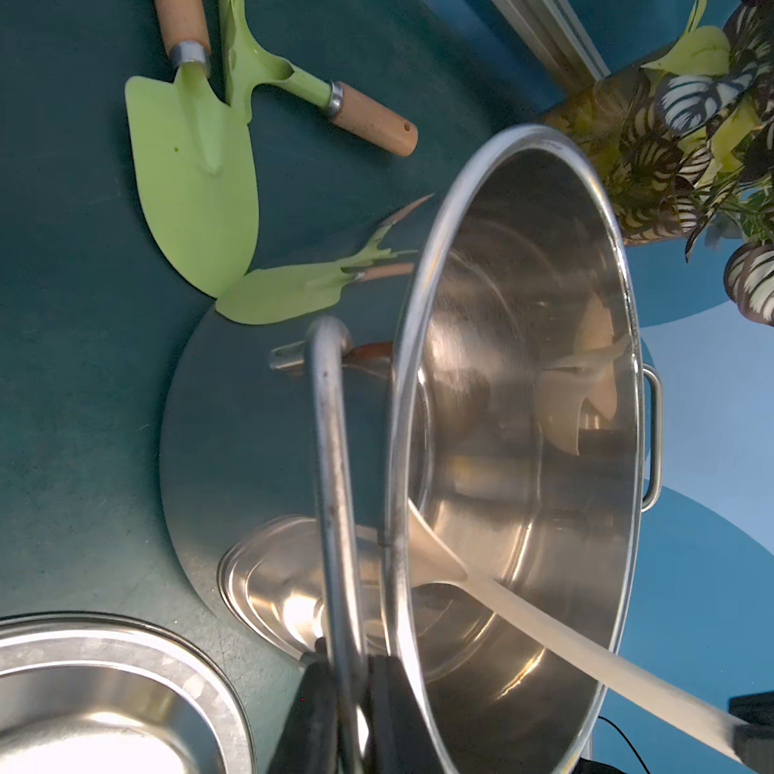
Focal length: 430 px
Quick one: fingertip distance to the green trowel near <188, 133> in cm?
24.3
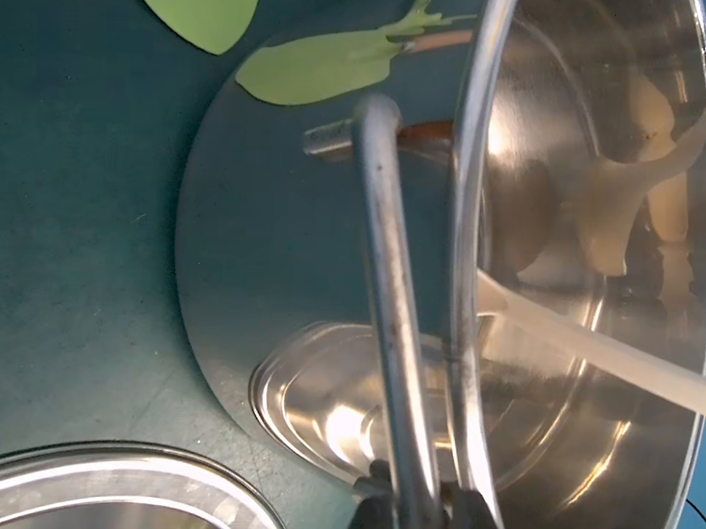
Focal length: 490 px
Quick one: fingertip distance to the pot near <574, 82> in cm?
23.1
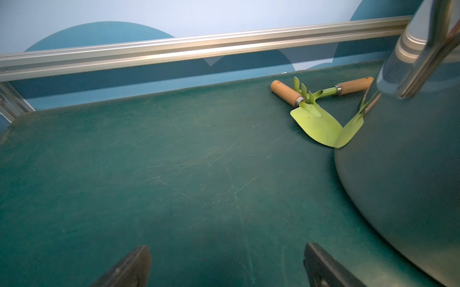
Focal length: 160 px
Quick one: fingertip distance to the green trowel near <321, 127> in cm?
23.8
